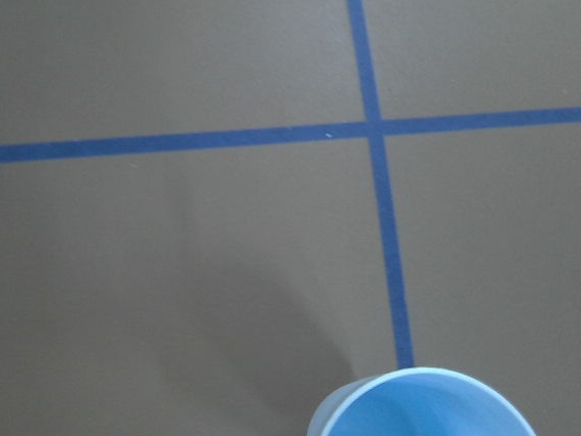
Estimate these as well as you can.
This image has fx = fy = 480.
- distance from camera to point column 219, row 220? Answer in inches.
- 10.4 in.
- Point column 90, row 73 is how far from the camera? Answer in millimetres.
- 268 mm.
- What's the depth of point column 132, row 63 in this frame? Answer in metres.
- 0.272 m.
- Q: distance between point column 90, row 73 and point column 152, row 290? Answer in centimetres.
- 12.8 cm.
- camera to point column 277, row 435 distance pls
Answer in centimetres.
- 25.0 cm.
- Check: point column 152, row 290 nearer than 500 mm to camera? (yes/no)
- Yes.
